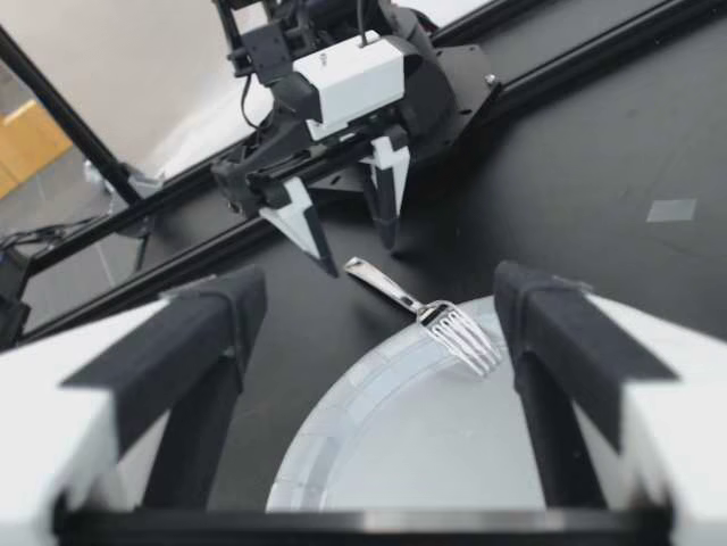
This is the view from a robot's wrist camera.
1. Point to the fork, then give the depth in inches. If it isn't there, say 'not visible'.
[432, 312], 19 inches
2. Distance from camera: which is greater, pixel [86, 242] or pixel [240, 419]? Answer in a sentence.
Pixel [86, 242] is the more distant one.
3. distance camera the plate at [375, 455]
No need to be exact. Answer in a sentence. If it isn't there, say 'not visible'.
I'd estimate 17 inches.
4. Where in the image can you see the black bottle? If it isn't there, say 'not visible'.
not visible
